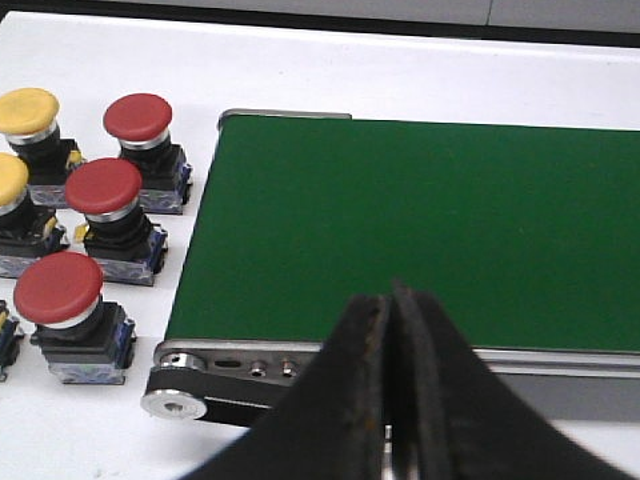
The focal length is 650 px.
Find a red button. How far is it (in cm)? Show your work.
Location: (102, 186)
Opposite edges: (66, 186), (140, 186)
Size in pixels = 140 - 66 = 74 px
Physical size ~ 3.7 cm
Distance from the camera = focal length * physical size / size in pixels = 650 * 3.7 / 74 = 32.5 cm
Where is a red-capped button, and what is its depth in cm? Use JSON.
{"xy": [58, 288], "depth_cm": 29.8}
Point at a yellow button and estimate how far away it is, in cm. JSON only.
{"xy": [26, 110], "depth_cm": 37.3}
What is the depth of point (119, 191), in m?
0.337
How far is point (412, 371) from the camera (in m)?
0.091
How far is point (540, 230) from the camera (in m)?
0.342
